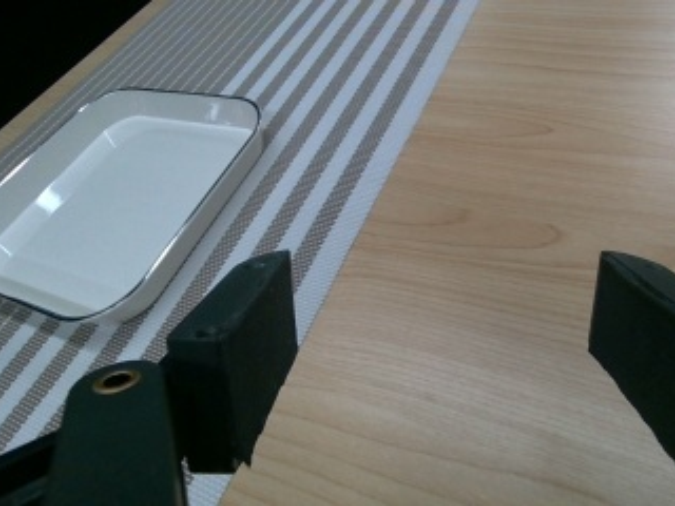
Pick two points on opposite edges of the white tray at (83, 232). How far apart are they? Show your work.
Actual span: about 15.8 cm
Edges: (17, 301), (221, 97)
Span in the image = sqrt((221 - 17)^2 + (301 - 97)^2) = 288 px
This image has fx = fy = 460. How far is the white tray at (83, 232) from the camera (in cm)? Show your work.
Depth = focal length * actual span / span in the image = 460 * 15.8 / 288 = 25.2 cm
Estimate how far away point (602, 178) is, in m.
0.206
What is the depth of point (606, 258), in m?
0.092
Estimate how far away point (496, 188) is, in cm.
21.5
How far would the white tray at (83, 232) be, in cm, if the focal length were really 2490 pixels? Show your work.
Depth = focal length * actual span / span in the image = 2490 * 15.8 / 288 = 136.6 cm
